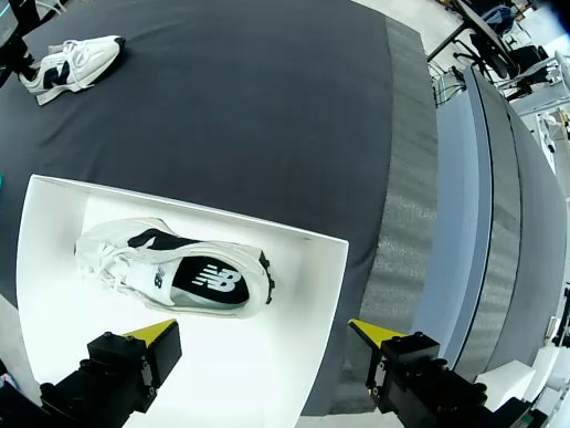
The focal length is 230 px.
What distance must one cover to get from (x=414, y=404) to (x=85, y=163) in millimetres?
483

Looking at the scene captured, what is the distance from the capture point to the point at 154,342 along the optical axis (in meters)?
0.07

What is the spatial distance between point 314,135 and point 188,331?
35.8 centimetres

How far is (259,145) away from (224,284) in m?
0.20

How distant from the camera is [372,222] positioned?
1.171ft

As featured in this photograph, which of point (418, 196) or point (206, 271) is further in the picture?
point (418, 196)

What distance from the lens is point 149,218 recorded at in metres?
0.30

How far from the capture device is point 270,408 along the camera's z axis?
0.910ft

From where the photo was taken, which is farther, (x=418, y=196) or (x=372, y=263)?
(x=418, y=196)

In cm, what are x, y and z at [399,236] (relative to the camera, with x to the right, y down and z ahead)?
(19.6, 3.4, 36.5)

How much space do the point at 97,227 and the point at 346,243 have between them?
320mm

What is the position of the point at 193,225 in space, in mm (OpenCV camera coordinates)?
(-129, 14, 314)

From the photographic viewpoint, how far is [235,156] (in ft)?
1.09

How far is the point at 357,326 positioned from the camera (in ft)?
0.31

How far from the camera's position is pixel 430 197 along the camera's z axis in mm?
387

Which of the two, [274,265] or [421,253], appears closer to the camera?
[274,265]

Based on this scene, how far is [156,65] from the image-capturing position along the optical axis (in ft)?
1.07
